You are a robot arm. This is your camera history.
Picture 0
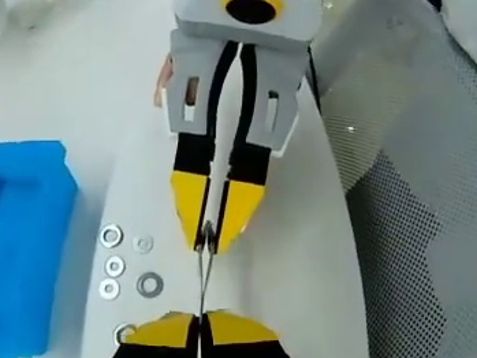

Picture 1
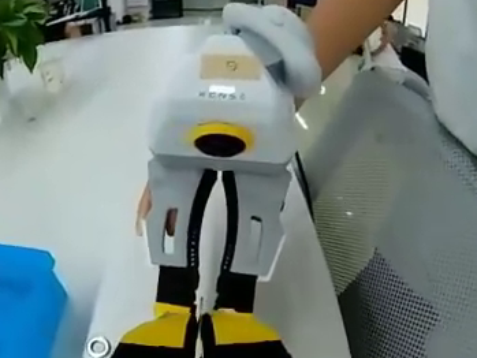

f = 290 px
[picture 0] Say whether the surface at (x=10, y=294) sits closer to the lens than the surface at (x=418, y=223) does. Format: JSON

{"result": true}

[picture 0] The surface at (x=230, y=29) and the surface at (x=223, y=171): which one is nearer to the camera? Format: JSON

{"result": "surface at (x=230, y=29)"}

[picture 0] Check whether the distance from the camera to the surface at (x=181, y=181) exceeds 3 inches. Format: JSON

{"result": true}

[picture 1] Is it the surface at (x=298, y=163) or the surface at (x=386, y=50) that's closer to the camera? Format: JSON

{"result": "surface at (x=298, y=163)"}

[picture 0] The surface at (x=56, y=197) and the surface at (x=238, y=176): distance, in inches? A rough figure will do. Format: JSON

{"result_in": 6}

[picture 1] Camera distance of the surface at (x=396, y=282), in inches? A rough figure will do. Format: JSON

{"result_in": 9}

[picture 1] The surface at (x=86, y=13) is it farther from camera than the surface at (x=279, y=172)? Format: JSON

{"result": true}

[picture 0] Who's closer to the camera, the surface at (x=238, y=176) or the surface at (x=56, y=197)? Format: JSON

{"result": "surface at (x=238, y=176)"}

